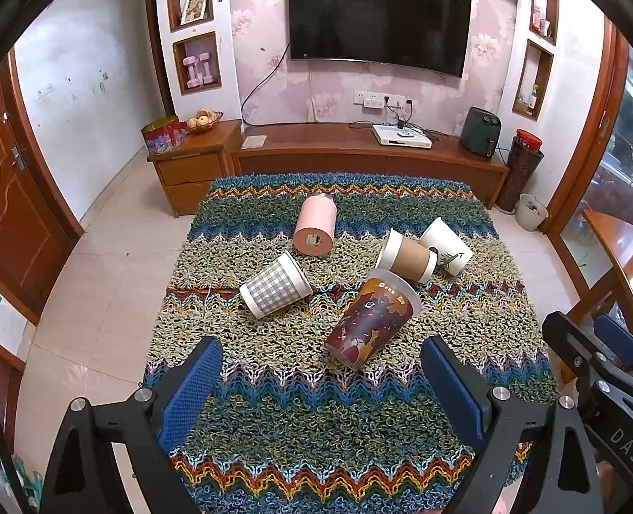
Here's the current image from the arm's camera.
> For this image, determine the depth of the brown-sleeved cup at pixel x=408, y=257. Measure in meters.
0.366
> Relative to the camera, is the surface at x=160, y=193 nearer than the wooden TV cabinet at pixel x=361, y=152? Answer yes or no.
No
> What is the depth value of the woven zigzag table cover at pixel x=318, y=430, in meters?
0.265
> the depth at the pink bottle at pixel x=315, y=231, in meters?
0.402
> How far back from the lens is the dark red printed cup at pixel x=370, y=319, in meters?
0.292
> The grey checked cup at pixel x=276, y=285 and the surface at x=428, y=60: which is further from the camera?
surface at x=428, y=60
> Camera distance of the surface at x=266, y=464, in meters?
0.236
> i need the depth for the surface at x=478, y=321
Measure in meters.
0.350
